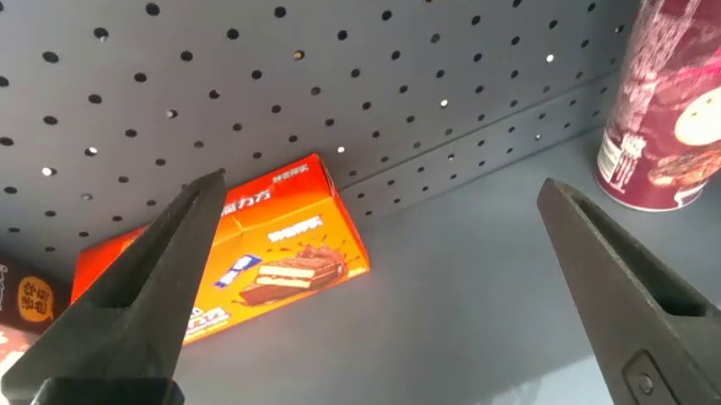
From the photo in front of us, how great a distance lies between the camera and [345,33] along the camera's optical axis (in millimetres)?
214

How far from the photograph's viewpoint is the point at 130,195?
0.24 meters

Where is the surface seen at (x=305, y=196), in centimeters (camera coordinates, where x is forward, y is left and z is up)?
(23.6, 3.2, 0.3)

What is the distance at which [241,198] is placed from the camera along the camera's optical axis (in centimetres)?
25.2

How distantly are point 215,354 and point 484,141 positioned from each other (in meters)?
0.26

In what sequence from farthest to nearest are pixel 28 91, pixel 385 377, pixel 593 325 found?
pixel 385 377 → pixel 28 91 → pixel 593 325

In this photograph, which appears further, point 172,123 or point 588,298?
point 172,123

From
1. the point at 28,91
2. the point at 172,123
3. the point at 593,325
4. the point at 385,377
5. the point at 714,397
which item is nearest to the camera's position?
the point at 714,397

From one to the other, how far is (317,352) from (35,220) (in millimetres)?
197

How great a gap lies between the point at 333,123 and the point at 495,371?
0.613 feet

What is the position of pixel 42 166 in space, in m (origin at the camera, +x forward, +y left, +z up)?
(0.210, 0.170, 0.019)

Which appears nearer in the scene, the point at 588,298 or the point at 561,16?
the point at 588,298

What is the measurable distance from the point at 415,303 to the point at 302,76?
174 mm

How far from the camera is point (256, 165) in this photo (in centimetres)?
25.6

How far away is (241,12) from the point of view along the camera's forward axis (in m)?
0.19

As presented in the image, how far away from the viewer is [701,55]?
0.20 metres

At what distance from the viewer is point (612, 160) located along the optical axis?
0.926 feet

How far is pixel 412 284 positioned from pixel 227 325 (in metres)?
0.15

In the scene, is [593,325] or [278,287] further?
[278,287]

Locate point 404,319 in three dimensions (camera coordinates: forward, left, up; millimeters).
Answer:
(287, -32, -84)

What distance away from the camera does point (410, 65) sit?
24.0 centimetres

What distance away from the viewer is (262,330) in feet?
1.00

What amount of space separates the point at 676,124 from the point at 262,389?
1.014 feet
